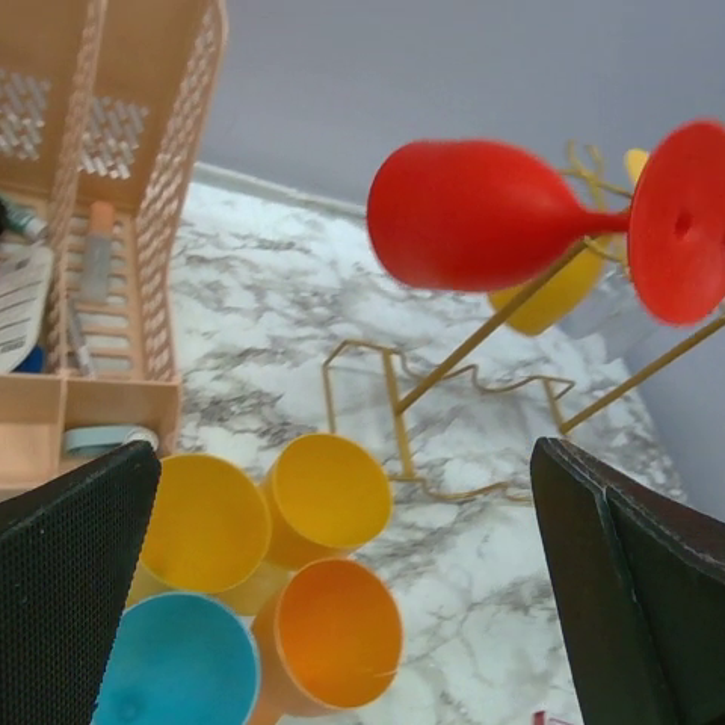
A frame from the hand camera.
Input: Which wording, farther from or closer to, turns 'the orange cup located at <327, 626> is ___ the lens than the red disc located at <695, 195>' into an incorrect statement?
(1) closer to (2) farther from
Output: 1
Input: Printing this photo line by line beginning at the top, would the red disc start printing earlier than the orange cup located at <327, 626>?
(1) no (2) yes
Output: 2
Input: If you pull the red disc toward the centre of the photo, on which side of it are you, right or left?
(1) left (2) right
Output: 1
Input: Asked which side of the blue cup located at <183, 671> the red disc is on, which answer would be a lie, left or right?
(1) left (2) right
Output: 1
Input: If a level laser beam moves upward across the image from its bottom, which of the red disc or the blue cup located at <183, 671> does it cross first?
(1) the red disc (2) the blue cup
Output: 2
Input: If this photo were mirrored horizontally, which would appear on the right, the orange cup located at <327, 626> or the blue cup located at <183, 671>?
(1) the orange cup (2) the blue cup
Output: 2
